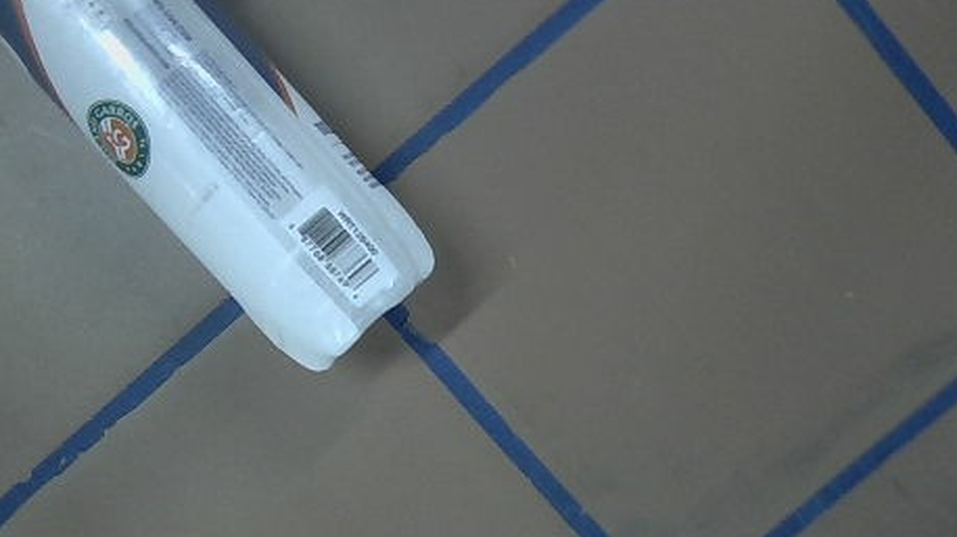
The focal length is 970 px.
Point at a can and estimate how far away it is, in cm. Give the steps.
Position in the image: (182, 103)
Edge pixels: (110, 161), (247, 38)
Span in the image = √((247 - 110)² + (161 - 38)²) = 184 px
True span ≈ 6.9 cm
Distance from the camera = focal length · true span / span in the image = 970 · 6.9 / 184 = 36.4 cm
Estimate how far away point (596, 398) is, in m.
0.437
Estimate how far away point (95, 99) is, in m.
0.353
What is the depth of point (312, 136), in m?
0.366
